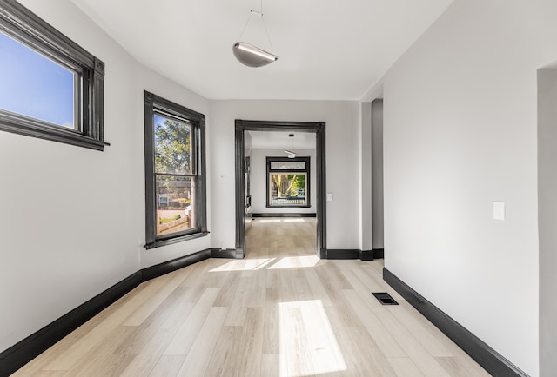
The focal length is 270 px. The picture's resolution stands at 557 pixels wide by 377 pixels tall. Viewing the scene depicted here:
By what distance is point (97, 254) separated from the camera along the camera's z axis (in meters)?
2.54

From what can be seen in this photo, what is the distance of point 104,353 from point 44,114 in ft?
6.05

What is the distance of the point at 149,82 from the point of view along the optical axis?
343 centimetres

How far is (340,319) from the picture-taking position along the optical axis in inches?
95.4

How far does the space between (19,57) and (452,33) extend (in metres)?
3.18

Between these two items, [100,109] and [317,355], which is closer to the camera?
[317,355]

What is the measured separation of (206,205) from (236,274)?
129 cm

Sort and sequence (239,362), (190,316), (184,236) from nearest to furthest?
1. (239,362)
2. (190,316)
3. (184,236)

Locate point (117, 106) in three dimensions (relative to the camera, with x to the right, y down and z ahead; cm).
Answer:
(-174, -89, 290)

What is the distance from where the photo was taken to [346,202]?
14.8 ft

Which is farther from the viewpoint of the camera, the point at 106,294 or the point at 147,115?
the point at 147,115

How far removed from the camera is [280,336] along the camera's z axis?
2139 mm

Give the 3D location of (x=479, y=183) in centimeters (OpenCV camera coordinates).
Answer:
(138, -3, 183)

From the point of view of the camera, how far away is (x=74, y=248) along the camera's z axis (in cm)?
226

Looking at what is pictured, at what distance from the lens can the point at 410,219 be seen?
110 inches

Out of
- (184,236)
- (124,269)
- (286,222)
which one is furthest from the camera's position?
(286,222)

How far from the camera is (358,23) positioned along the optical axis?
2383 millimetres

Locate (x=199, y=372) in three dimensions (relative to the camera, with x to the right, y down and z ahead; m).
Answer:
(-0.51, 1.19, 1.73)

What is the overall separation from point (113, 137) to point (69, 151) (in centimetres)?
67

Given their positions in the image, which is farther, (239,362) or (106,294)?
(106,294)

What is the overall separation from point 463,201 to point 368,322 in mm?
1290

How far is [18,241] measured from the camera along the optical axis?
1774 mm

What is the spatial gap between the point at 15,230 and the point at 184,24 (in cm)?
207
